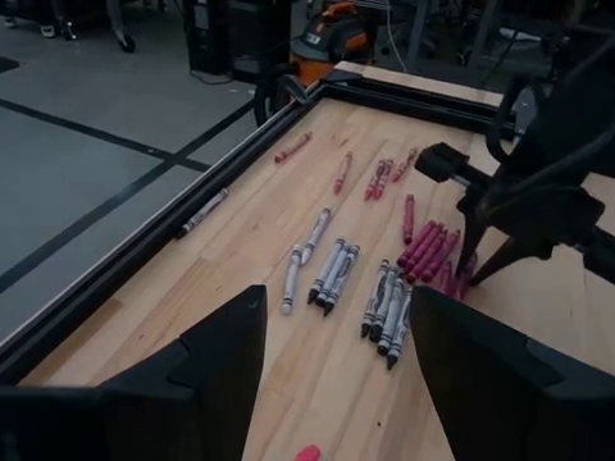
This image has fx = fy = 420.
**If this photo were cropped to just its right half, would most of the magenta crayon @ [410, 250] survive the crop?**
Yes

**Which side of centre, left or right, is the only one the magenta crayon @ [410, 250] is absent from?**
Left

